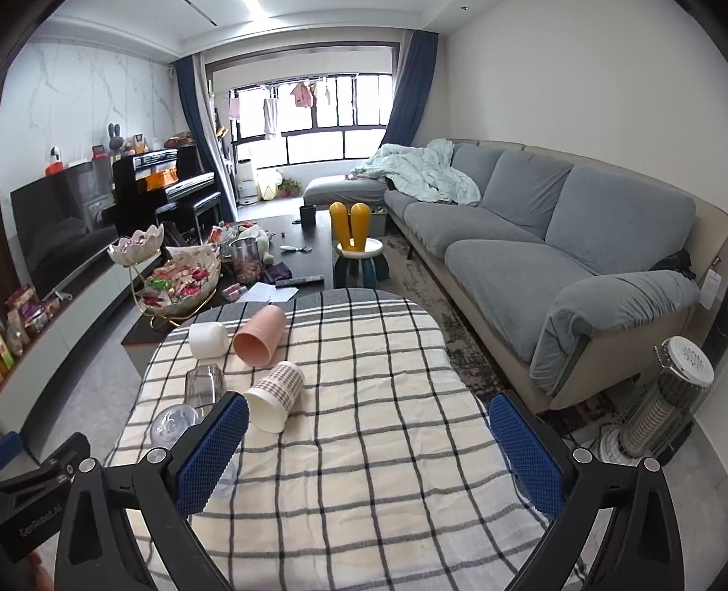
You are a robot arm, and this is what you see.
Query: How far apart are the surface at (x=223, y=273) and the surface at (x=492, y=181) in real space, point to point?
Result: 1.815 m
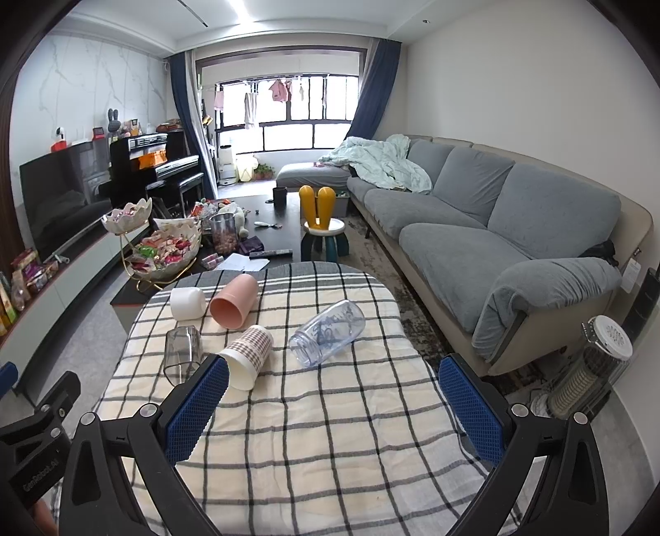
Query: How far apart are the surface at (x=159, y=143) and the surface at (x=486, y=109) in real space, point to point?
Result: 3.475 m
